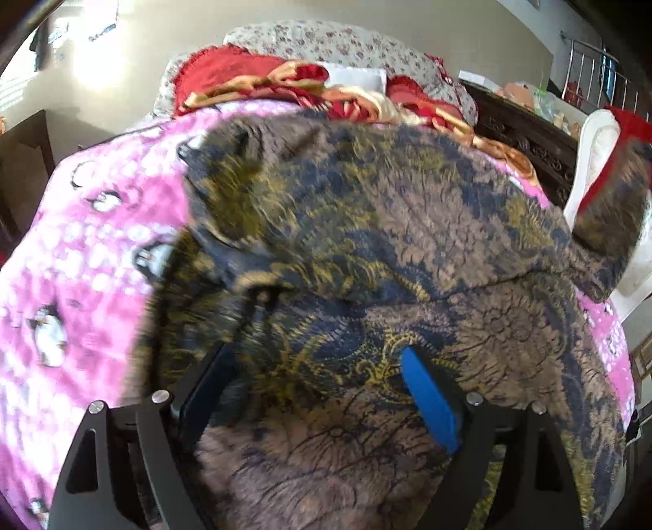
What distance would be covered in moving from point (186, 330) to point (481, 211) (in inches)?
10.82

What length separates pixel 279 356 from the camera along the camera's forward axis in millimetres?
120

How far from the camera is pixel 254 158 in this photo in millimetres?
203

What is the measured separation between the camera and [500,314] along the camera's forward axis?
14.9 centimetres

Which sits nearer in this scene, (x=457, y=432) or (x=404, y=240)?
(x=457, y=432)

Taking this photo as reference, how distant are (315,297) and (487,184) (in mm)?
260

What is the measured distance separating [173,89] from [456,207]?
0.912 m

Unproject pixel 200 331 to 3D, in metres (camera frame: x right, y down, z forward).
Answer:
(-0.059, 0.028, 0.118)

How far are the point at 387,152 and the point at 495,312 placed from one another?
189 mm

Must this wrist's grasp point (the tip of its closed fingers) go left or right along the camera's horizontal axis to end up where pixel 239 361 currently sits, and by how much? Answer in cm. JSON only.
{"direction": "left", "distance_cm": 3.7}

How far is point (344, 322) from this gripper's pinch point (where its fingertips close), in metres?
0.021

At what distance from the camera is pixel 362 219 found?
0.604 feet

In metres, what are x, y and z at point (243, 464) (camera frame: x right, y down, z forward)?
(-0.032, 0.081, 0.083)

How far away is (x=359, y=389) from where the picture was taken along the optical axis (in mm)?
112

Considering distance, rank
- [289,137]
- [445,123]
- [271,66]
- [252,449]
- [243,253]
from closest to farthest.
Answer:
[252,449]
[243,253]
[289,137]
[445,123]
[271,66]

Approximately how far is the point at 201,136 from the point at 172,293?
19.3 cm

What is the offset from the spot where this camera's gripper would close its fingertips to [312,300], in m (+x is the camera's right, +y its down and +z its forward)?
(-0.002, -0.022, 0.013)

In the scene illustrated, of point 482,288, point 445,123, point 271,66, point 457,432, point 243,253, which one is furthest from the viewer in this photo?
point 271,66

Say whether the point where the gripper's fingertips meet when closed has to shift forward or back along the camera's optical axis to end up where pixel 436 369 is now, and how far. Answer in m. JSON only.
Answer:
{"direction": "back", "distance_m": 0.045}

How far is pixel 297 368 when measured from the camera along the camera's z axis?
11.7 cm

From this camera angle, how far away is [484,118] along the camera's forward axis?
896mm

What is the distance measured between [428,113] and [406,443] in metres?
0.572

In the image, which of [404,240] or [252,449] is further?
[404,240]

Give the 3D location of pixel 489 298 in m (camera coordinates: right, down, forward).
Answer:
(0.133, 0.015, 0.157)

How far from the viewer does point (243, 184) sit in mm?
189

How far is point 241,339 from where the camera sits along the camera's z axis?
121 millimetres

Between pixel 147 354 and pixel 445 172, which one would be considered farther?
pixel 445 172
